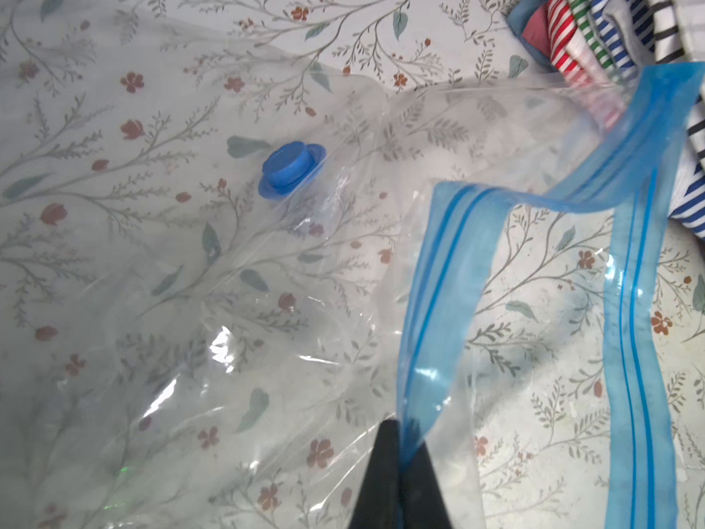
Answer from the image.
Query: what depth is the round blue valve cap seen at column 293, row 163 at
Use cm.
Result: 23.6 centimeters
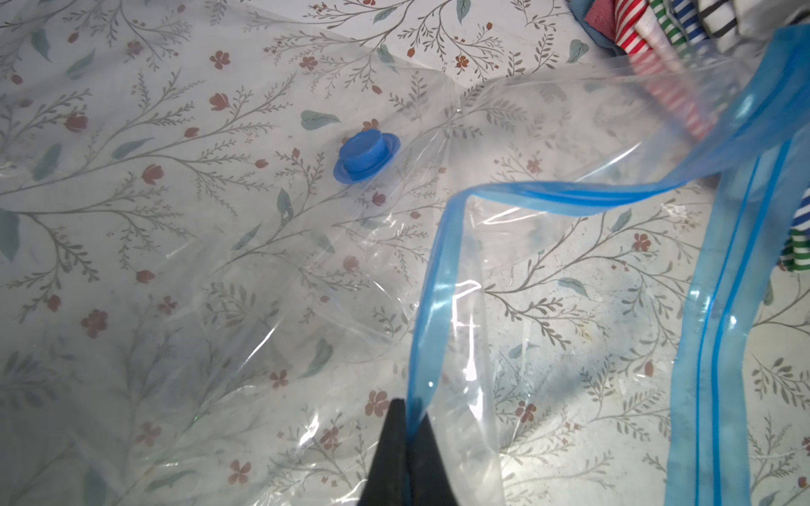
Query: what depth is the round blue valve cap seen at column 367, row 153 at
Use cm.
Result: 22.0 centimeters
